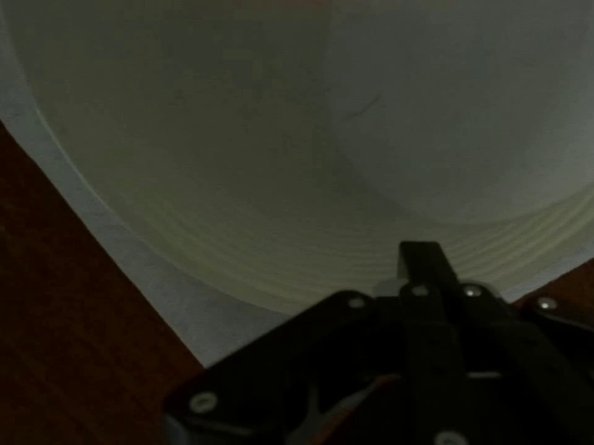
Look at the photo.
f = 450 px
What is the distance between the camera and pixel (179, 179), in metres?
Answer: Measured from the camera, pixel (179, 179) is 0.174 m away.
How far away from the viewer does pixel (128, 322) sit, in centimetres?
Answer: Pixel (128, 322) has a depth from the camera of 20.3 cm.
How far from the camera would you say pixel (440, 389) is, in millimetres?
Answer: Pixel (440, 389) sits 79 mm from the camera.
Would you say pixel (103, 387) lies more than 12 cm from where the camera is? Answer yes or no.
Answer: Yes.
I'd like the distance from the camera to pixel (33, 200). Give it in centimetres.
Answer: Pixel (33, 200) is at a depth of 18.4 cm.
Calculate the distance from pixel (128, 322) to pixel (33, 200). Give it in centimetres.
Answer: The straight-line distance between pixel (128, 322) and pixel (33, 200) is 6.2 cm.
